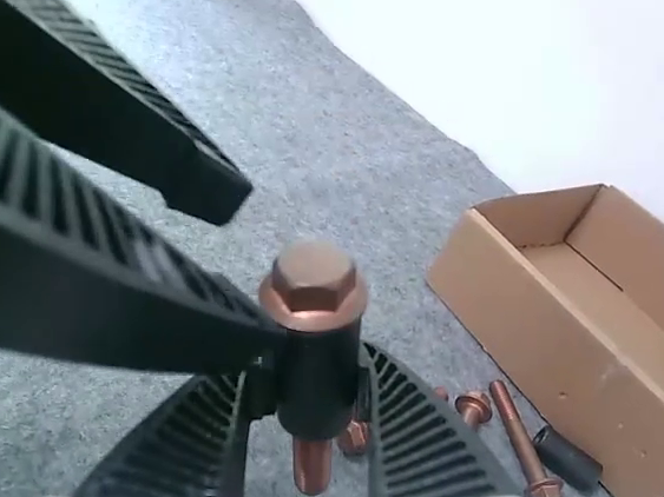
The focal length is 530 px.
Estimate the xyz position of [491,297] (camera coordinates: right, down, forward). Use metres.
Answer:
(0.101, 0.031, 0.335)

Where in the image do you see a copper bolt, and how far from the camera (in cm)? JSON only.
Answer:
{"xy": [313, 286], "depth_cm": 10.0}

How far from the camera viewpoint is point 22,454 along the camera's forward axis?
0.221 meters

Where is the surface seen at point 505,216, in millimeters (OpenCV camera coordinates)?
(128, -24, 390)

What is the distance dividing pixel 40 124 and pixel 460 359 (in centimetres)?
28.4

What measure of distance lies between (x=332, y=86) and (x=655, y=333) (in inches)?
15.14

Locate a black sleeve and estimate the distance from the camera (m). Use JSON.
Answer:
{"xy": [311, 383], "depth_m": 0.112}

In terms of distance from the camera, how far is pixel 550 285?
305 millimetres

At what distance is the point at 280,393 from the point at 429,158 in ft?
1.412

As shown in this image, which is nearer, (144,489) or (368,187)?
(144,489)

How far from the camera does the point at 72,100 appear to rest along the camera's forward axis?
0.331 ft

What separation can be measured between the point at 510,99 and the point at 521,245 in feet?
0.535

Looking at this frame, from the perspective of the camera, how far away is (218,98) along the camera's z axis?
1.567ft

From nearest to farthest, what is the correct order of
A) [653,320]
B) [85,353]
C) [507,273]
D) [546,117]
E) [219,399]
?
[85,353] → [219,399] → [507,273] → [653,320] → [546,117]

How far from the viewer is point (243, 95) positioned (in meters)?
0.496

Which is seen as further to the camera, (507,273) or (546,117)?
(546,117)

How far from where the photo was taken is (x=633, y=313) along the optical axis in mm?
430

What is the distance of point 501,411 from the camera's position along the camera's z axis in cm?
30.7

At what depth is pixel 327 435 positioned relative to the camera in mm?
124
